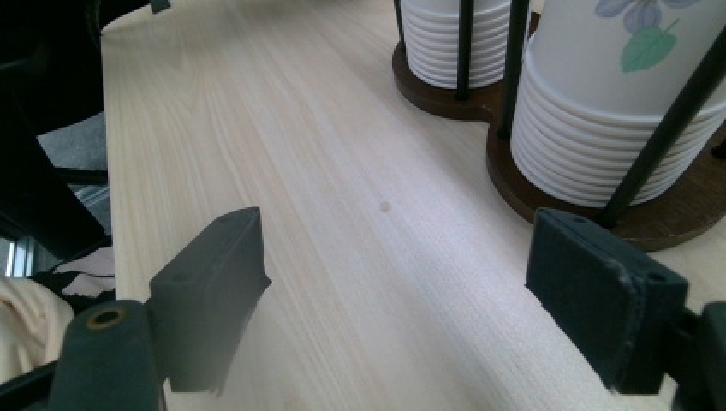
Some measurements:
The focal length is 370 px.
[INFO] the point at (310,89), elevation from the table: 0.000 m
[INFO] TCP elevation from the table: 0.066 m
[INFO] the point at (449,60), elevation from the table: 0.032 m
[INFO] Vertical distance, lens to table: 0.162 m
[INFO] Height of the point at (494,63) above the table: 0.025 m
